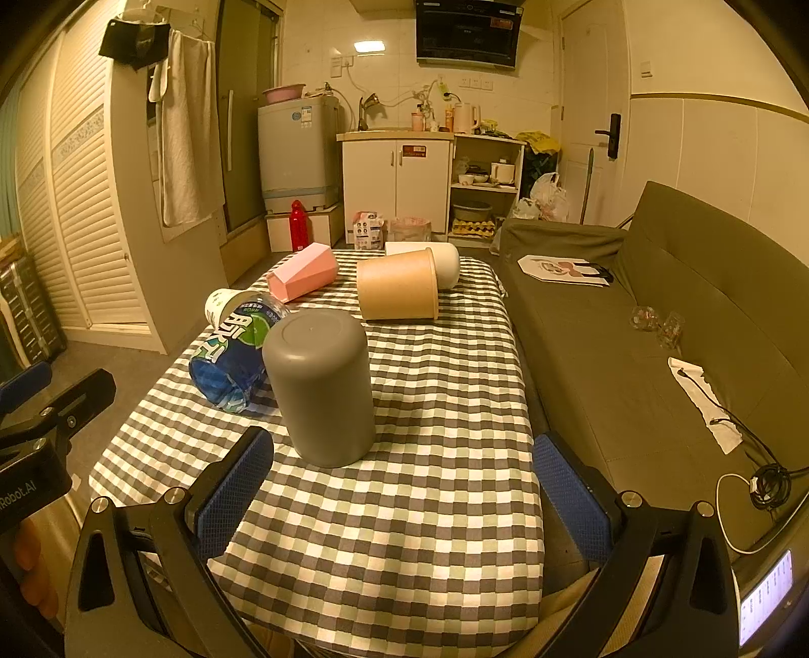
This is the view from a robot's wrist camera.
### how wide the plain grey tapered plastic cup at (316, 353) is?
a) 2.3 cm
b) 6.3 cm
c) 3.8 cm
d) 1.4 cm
b

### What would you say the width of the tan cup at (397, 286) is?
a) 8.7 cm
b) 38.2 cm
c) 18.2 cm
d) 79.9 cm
a

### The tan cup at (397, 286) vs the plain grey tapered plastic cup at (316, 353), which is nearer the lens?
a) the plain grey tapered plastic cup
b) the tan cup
a

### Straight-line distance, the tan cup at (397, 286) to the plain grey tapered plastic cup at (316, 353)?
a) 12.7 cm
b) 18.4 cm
b

